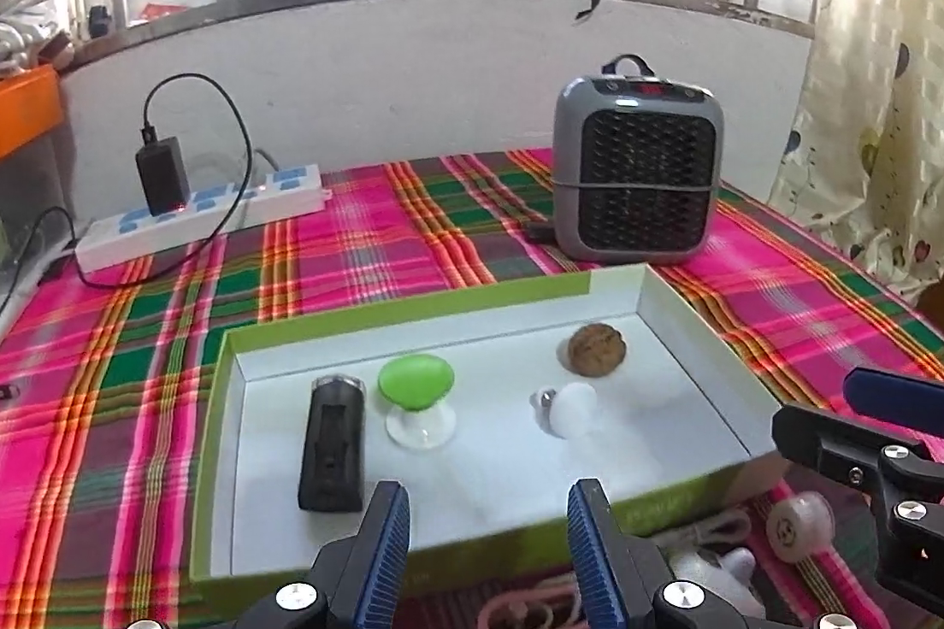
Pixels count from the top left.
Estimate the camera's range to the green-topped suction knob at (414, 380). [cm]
About 22.4 centimetres
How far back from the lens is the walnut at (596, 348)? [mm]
About 258 millimetres
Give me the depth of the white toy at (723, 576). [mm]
About 156 millimetres
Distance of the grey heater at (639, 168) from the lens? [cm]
About 31.4 centimetres
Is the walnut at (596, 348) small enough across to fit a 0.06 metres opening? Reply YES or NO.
YES
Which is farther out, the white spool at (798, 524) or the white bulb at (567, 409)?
The white bulb
